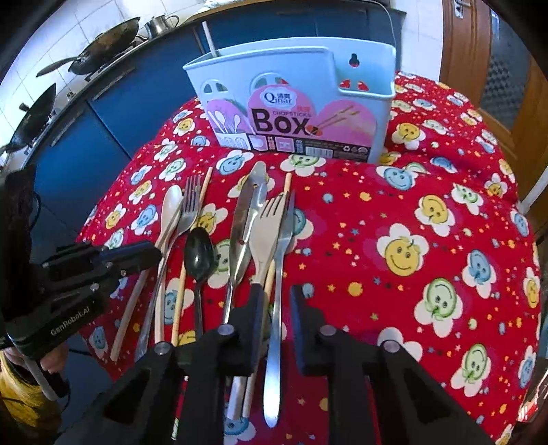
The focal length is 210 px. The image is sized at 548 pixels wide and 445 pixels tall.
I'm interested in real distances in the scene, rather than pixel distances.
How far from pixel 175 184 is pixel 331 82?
0.618ft

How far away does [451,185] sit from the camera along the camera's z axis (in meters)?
0.136

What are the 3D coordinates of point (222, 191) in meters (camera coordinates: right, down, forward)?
(-0.050, -0.044, 0.191)

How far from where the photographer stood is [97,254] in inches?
5.08

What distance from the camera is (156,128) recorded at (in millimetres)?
537

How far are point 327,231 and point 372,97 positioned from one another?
11.0 centimetres

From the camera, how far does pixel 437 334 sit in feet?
0.303

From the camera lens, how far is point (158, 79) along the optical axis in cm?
42.1

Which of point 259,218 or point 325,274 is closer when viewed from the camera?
point 325,274

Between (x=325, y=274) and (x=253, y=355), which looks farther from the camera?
(x=325, y=274)

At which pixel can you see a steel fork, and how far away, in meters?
[265,236], 0.149 meters

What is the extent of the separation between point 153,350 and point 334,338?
0.231ft

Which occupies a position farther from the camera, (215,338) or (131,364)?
(131,364)

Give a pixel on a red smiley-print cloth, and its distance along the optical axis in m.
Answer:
(411, 205), 0.140 m

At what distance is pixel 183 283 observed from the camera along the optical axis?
0.151 m

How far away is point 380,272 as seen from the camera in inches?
4.85

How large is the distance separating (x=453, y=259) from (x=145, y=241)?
0.246m

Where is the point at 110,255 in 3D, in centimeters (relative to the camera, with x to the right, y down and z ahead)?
(-12.8, 1.4, 12.7)

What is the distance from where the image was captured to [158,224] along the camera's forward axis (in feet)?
0.629
